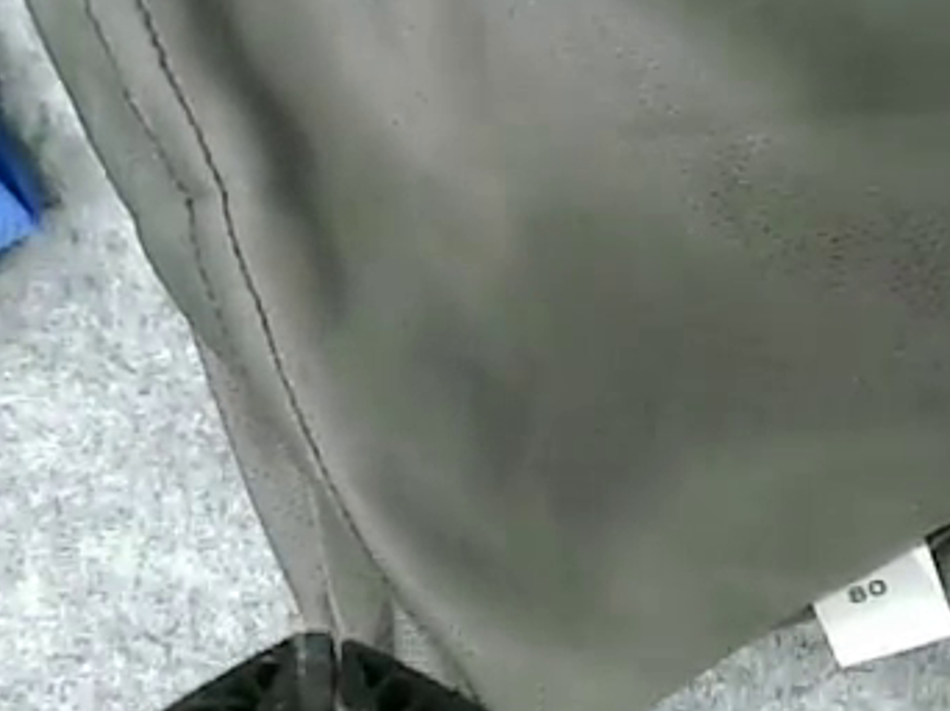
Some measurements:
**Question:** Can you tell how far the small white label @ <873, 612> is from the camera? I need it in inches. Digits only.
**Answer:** 6.7

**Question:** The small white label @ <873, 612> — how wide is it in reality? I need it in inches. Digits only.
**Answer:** 0.7

